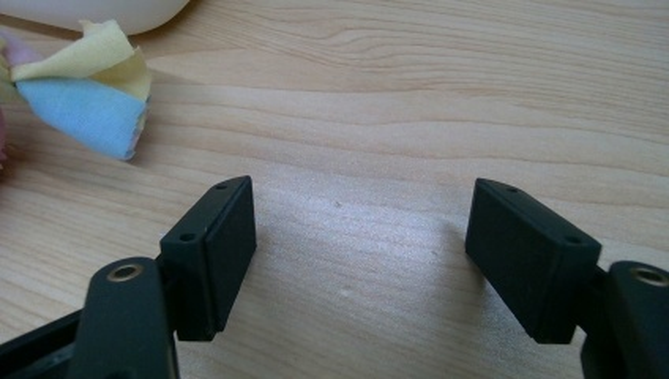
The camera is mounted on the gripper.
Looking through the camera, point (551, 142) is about 12.4 centimetres away.
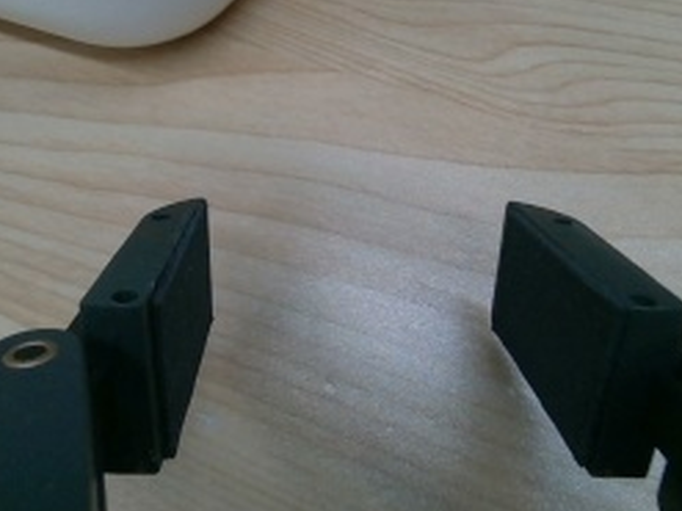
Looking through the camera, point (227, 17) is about 15.5 centimetres away.
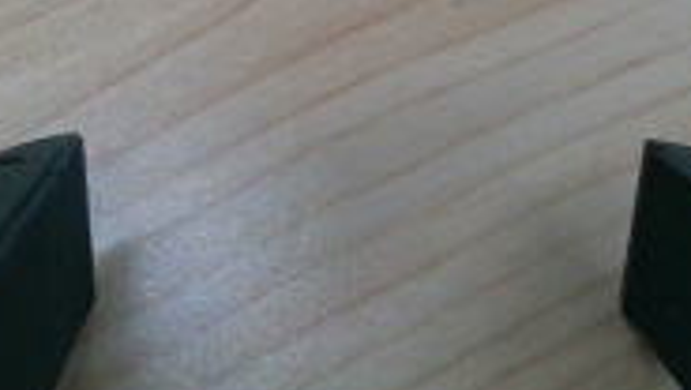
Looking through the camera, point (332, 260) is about 11.0 centimetres away.
